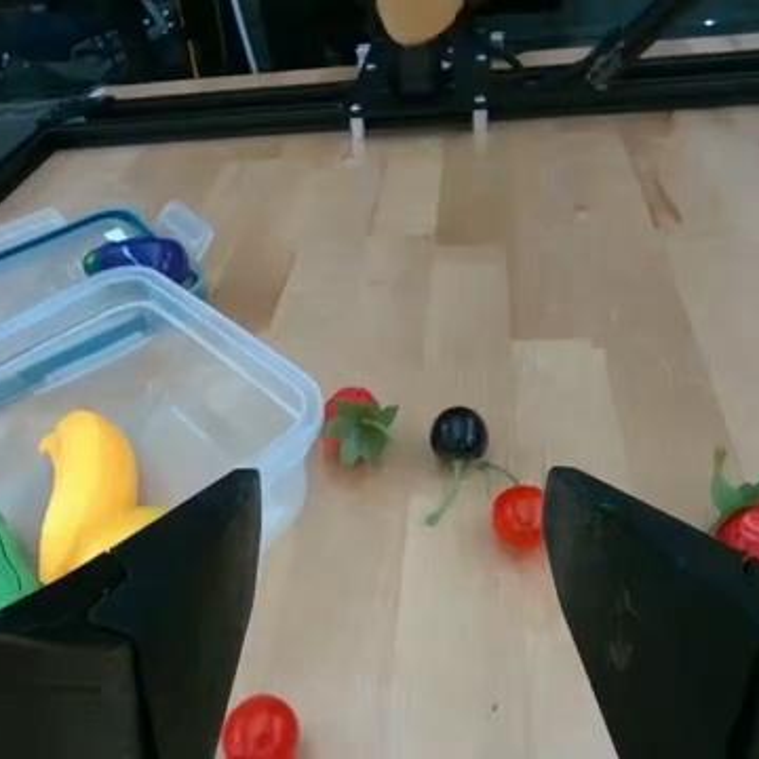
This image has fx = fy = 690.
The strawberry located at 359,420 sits 0.192 meters from the gripper's fingertips.
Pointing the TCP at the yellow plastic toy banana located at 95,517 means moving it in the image down.
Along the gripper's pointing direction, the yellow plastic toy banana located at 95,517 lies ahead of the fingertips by 0.142 meters.
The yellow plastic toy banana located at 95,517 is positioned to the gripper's left.
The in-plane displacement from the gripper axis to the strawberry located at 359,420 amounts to 0.004 meters to the left and 0.061 meters down.
